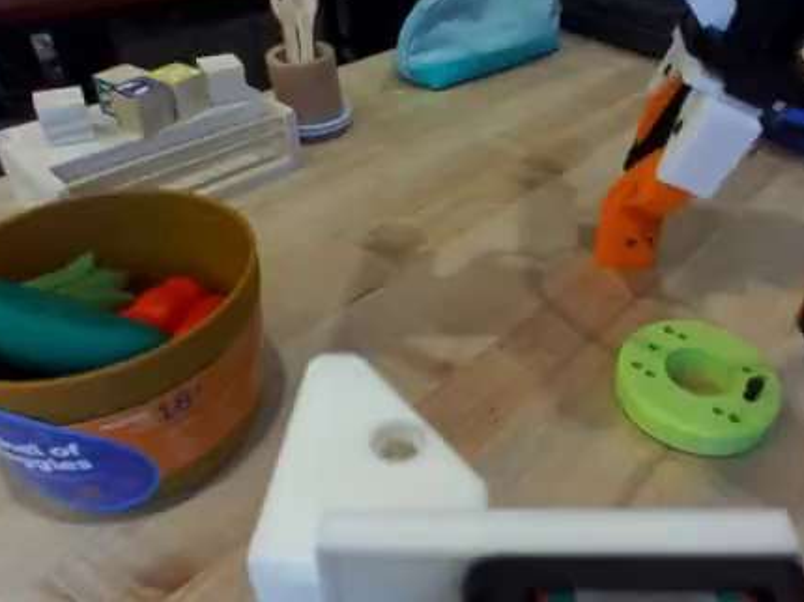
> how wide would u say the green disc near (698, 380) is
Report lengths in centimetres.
8.5 cm
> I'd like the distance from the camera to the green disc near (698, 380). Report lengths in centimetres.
39.2 cm
